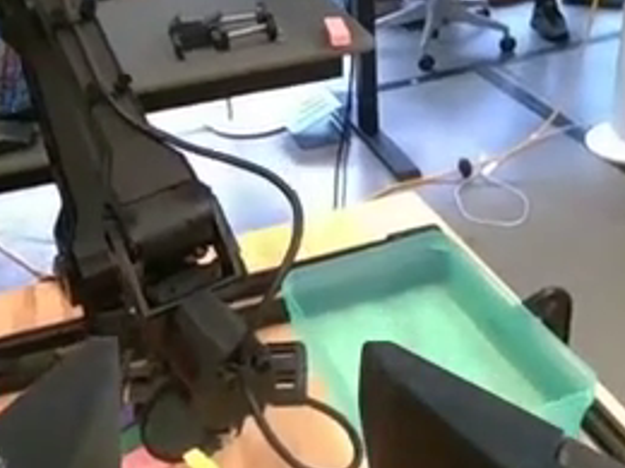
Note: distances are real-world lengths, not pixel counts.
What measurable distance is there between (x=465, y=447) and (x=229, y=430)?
0.507 meters

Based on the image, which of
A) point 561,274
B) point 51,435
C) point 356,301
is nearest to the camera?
point 51,435

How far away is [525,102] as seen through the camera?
318.3 cm

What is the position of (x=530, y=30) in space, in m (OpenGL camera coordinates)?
(0.967, 0.930, -3.738)

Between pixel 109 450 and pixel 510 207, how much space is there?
2.543 meters

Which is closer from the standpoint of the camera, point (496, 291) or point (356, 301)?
point (496, 291)

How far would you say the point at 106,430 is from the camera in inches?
3.16

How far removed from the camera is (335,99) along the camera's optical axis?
126.80 inches

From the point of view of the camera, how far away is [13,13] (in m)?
0.547

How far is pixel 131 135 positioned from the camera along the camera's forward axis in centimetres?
52.5

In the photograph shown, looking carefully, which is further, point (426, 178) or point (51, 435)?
point (426, 178)

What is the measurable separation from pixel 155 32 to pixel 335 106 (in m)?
1.988

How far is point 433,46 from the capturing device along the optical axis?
12.096ft

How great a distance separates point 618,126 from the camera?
2.767 meters

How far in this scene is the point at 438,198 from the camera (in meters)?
2.632

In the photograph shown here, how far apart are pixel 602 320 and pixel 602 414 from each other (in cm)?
148.4

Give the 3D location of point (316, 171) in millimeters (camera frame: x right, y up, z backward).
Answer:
(2, 223, -2826)

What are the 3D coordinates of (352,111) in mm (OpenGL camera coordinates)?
(141, 476, -3090)

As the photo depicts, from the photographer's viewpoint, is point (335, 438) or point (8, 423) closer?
point (8, 423)

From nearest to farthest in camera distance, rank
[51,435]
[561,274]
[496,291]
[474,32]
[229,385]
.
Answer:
[51,435] < [229,385] < [496,291] < [561,274] < [474,32]

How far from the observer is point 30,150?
1079mm

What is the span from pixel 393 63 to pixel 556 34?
70.9 centimetres

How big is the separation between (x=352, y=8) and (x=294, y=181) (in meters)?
0.627
